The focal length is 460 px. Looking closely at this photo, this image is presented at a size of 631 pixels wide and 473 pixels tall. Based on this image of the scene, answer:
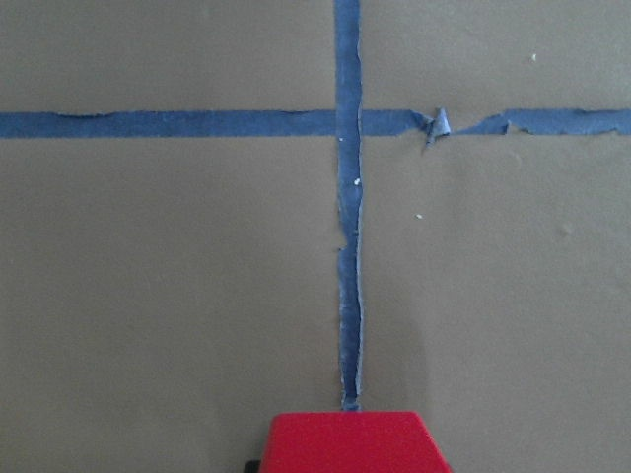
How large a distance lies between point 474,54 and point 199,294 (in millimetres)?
140

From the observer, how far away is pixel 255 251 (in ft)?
0.57

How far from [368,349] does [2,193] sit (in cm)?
15.1

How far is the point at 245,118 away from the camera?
0.577 ft

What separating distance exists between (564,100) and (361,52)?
0.08 metres

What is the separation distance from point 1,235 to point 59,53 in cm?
7.3

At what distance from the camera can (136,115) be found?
0.17 m

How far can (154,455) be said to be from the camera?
170mm

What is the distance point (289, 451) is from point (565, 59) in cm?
17.4

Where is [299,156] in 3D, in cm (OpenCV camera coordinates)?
(-0.6, -3.2, 17.6)

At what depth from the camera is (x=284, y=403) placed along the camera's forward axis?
17.2 cm

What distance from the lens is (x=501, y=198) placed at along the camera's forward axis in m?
0.18

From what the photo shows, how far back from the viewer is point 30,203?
17.4 cm

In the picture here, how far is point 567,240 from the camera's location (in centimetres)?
17.6

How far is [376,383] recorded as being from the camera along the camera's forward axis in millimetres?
173

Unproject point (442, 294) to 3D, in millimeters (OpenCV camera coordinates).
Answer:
(48, 21, 174)

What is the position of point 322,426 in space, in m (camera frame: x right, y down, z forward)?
(0.002, 0.059, 0.144)

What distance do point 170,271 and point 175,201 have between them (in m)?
0.03
